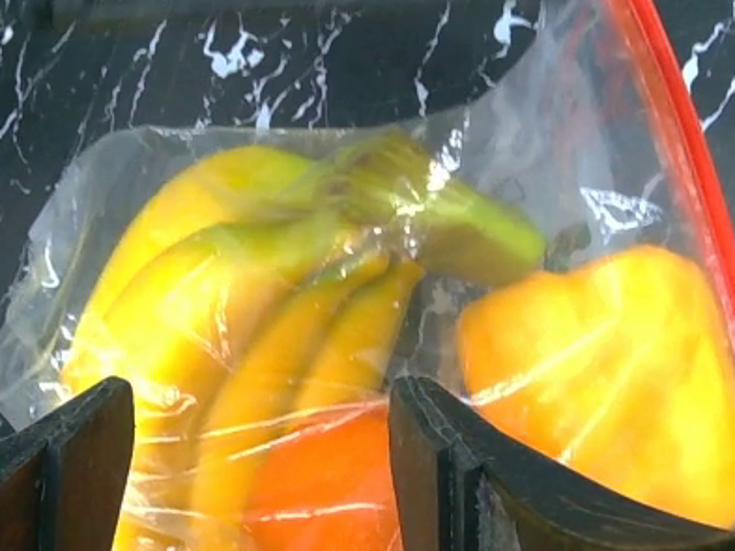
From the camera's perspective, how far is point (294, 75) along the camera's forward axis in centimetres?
31.3

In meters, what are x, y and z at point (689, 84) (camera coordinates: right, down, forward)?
(0.111, -0.066, 0.267)

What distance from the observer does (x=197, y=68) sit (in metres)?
0.327

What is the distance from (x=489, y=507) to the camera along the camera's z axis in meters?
0.086

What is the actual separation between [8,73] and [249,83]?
0.138 m

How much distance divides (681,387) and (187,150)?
22.5 centimetres

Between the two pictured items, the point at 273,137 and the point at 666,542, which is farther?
the point at 273,137

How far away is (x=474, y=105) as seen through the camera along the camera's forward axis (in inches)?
11.30

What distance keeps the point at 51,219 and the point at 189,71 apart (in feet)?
0.302

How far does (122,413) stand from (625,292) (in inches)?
4.39

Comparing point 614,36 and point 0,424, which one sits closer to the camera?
point 614,36

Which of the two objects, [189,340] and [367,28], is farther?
[367,28]

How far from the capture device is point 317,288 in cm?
17.3

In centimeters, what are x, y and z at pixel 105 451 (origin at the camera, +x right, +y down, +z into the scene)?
(-4.4, 2.9, 11.8)

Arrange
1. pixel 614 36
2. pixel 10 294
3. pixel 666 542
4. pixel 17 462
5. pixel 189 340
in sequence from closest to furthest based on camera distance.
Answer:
pixel 666 542
pixel 17 462
pixel 189 340
pixel 614 36
pixel 10 294

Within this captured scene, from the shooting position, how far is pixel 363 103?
0.986 ft

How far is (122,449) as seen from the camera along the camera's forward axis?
0.128 metres

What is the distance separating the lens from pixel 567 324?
169mm

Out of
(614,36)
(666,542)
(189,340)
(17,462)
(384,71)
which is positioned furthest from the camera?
(384,71)

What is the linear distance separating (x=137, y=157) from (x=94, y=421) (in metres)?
0.232

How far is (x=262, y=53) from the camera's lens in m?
0.320

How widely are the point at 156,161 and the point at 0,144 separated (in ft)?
0.312

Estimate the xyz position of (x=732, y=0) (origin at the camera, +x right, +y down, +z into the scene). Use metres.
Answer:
(0.126, -0.095, 0.270)
